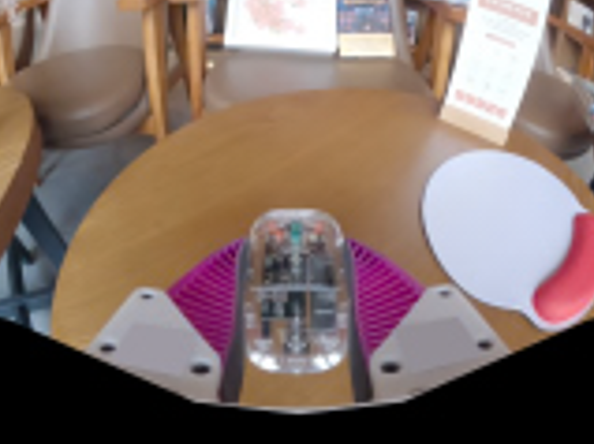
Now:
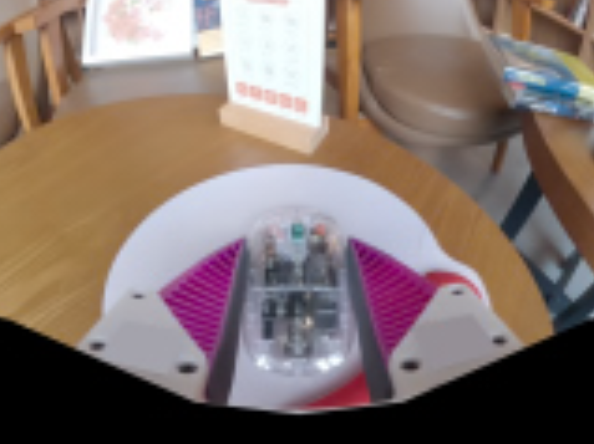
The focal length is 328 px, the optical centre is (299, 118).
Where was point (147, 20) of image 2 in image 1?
[289, 13]
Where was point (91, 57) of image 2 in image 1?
[232, 39]
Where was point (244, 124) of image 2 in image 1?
[457, 120]
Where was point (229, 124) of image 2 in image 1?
[444, 119]
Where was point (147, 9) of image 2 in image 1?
[290, 3]
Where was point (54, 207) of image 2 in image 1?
[331, 169]
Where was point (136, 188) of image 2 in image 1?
[403, 157]
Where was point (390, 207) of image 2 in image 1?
[552, 179]
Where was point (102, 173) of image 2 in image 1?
[365, 144]
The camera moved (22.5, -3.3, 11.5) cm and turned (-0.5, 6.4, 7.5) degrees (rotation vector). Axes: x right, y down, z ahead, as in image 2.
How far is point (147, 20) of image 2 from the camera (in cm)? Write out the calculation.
In image 1: (289, 13)
Lens distortion: too large to triangulate
Estimated depth ≈ 73.3 cm
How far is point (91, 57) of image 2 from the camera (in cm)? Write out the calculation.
In image 1: (232, 39)
Lens distortion: too large to triangulate
Estimated depth ≈ 68.9 cm
